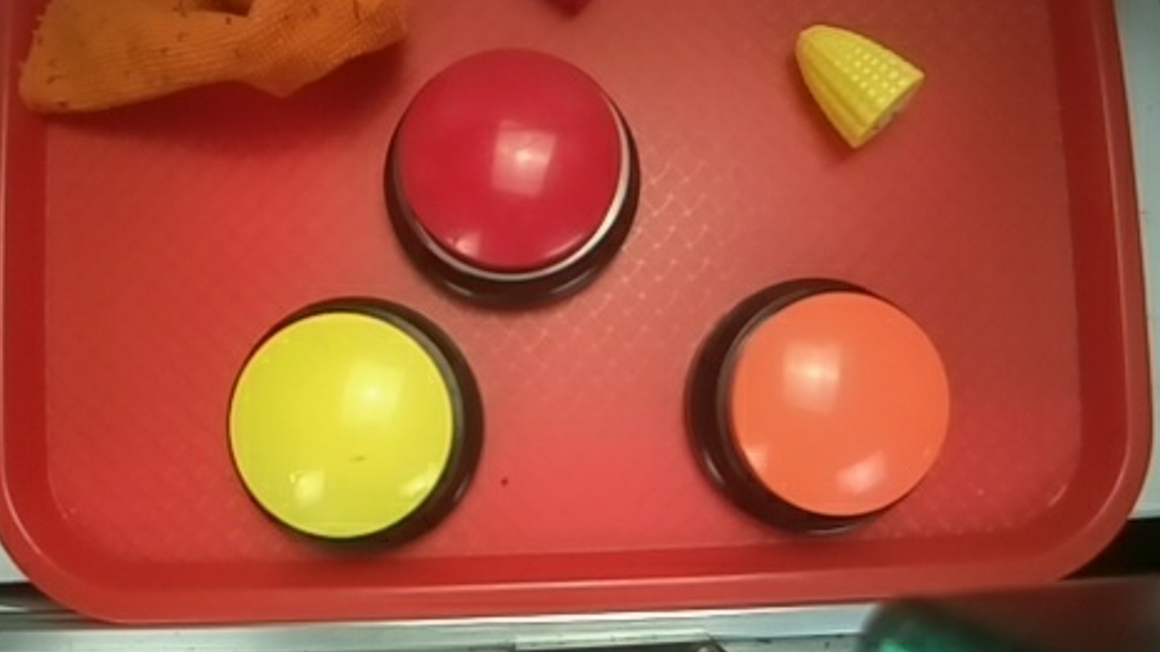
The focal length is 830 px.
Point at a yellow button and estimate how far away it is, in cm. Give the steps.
Location: (352, 426)
Endpoints: (227, 423), (476, 423)
Span in the image = 476 - 227 = 249 px
Physical span ~ 7.7 cm
Distance from the camera = focal length * physical span / span in the image = 830 * 7.7 / 249 = 25.7 cm
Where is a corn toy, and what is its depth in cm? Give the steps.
Location: (860, 83)
Endpoints: (817, 104), (877, 45)
Span in the image = sqrt((877 - 817)**2 + (104 - 45)**2) = 84 px
Physical span ~ 2.6 cm
Distance from the camera = focal length * physical span / span in the image = 830 * 2.6 / 84 = 25.7 cm
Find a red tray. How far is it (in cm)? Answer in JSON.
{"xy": [118, 526], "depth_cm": 27.8}
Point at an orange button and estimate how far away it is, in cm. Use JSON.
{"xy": [835, 399], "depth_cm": 25.1}
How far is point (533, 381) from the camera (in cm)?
28.4
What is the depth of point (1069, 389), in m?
0.290
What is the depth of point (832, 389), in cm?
25.1
